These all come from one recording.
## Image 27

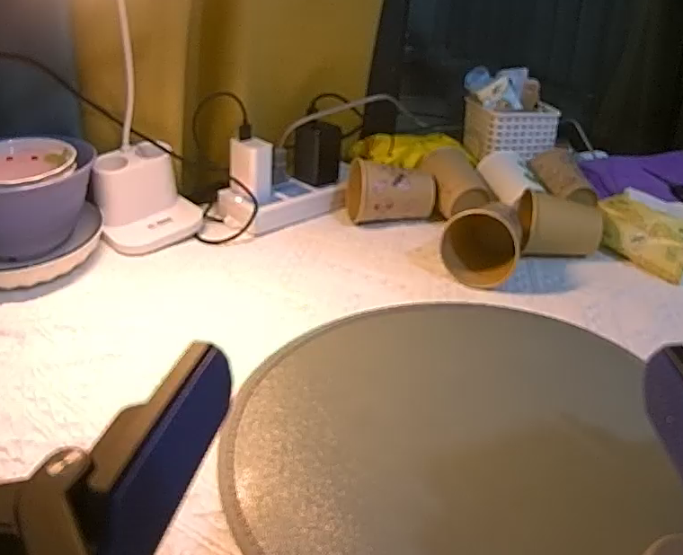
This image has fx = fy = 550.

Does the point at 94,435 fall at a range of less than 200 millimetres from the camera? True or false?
False.
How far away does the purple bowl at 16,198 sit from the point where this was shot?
Roughly 406 millimetres from the viewpoint.
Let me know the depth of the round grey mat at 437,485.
The round grey mat at 437,485 sits about 301 millimetres away.
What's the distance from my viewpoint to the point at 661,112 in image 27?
Somewhere near 1070 millimetres.
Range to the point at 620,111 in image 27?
It's roughly 1055 millimetres from the lens.
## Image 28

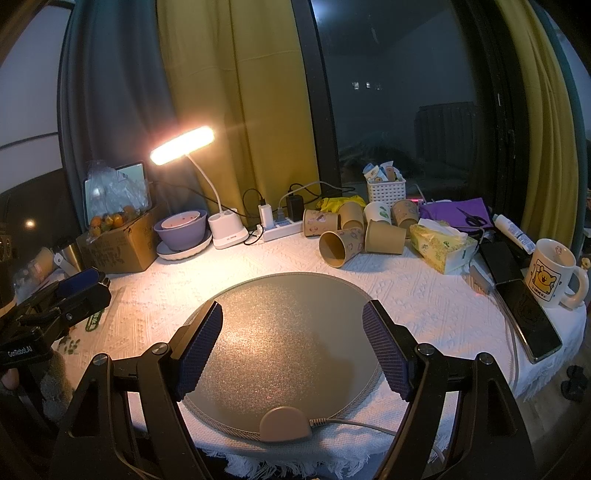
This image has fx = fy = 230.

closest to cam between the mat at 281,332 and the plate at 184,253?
The mat is nearer.
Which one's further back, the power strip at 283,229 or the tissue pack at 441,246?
The power strip is the more distant one.
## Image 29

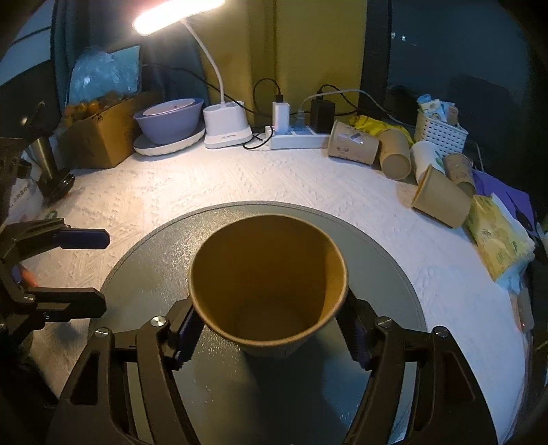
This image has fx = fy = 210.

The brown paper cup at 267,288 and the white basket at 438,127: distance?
It comes to 415 millimetres.
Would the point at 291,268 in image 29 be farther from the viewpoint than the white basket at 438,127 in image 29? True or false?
False.
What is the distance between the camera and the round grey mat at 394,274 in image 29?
Roughly 177 millimetres.
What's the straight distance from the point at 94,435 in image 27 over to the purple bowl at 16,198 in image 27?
Approximately 219 millimetres.
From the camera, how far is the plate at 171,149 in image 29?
Estimated at 373 millimetres.
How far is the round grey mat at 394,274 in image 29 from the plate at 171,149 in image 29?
431 millimetres or so.
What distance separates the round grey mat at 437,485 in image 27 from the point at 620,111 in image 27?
Just about 1050 millimetres.
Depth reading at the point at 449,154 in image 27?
Depth: 636 millimetres.
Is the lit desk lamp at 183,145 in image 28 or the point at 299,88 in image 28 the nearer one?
The lit desk lamp at 183,145 in image 28, it seems.
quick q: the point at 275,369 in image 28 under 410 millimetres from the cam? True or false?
True.
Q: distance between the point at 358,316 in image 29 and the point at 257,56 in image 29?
Just about 484 millimetres.
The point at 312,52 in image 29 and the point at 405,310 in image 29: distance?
Approximately 477 millimetres.
